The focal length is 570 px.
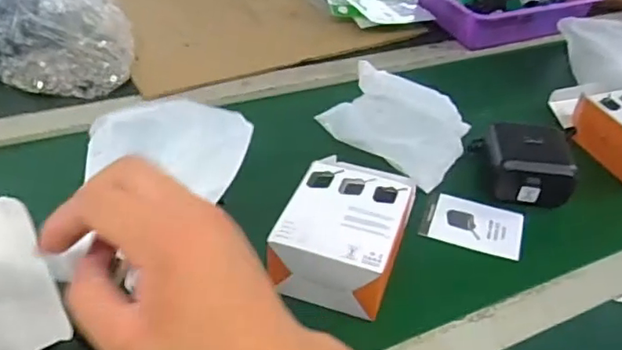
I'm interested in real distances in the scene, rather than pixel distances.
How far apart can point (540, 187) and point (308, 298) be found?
0.913ft

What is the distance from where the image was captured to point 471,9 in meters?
0.848

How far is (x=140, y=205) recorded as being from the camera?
10.93 inches

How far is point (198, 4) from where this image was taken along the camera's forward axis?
3.231 ft

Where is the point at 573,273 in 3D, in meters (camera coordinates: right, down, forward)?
(0.252, 0.095, 0.533)

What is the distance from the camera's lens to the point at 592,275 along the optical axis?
1.727 ft

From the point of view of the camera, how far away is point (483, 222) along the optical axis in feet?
1.926

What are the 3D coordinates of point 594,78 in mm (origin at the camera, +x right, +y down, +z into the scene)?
(398, -136, 775)

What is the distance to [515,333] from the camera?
468 millimetres

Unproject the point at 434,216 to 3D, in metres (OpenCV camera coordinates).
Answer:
(0.131, 0.043, 0.593)

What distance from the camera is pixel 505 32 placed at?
87.2 centimetres

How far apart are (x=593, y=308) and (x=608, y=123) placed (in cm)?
25.3

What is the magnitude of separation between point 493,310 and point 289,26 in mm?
620

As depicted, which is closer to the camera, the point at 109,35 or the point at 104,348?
the point at 104,348

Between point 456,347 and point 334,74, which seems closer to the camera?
point 456,347

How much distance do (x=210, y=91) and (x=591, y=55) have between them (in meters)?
0.532

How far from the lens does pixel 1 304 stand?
35.0 cm

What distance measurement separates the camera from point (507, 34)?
0.879m

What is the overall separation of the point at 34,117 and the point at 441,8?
599mm

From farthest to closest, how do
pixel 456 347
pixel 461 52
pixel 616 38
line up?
1. pixel 461 52
2. pixel 616 38
3. pixel 456 347

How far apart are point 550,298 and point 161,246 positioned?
1.230 ft

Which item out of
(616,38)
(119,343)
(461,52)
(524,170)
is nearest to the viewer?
(119,343)

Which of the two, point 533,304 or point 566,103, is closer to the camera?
point 533,304
